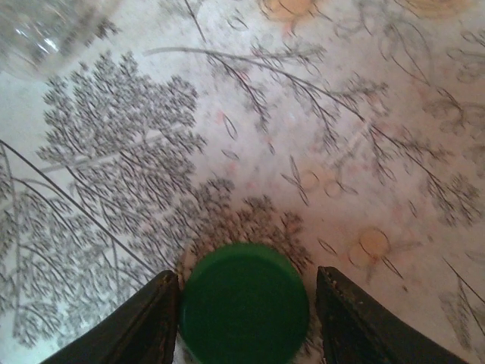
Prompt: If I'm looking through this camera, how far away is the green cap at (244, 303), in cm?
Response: 8.8

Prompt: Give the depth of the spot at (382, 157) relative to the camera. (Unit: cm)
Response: 10.2

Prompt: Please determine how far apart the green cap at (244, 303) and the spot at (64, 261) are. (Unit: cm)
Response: 6.3

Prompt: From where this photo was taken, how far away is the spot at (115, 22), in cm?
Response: 10.7

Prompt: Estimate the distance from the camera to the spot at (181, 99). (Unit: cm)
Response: 10.4

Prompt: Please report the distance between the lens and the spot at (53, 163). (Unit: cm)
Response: 10.2

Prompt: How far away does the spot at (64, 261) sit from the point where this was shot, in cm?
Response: 9.9

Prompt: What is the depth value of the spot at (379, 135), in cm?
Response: 10.3

